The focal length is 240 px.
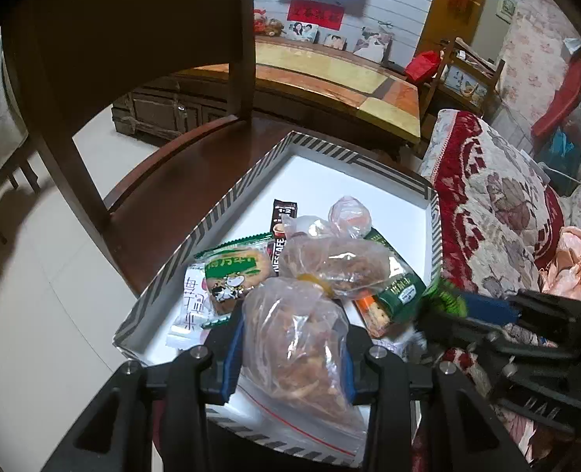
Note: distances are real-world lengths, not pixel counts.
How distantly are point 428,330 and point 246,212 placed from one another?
20.5cm

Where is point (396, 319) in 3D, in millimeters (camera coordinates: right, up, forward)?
(82, -64, 165)

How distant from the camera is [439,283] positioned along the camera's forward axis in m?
0.127

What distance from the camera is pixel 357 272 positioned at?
109 millimetres

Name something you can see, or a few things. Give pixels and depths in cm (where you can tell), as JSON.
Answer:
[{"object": "Nescafe stick", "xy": [279, 231]}, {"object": "dark green packet", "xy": [402, 292], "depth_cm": 16.9}, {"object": "wooden coffee table", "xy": [330, 73], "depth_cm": 66.9}, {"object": "green cookie packet", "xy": [236, 269], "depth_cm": 15.8}, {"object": "dark wooden chair seat", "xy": [181, 187], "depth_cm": 27.3}]

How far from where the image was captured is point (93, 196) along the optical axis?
0.192 m

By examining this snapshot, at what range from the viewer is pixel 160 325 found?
0.166 m

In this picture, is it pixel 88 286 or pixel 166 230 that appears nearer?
pixel 166 230

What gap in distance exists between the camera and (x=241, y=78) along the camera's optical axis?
13.35 inches

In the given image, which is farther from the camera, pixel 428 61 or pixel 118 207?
pixel 428 61

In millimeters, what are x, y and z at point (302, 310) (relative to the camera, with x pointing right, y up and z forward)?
(5, -29, 91)

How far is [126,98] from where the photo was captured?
83.0 centimetres

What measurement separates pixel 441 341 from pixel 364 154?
328mm

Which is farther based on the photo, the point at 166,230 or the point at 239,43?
the point at 239,43

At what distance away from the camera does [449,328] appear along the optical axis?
10.8 centimetres

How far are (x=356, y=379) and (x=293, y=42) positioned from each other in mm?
1981

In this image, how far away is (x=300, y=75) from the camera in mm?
590

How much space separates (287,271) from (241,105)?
0.375m
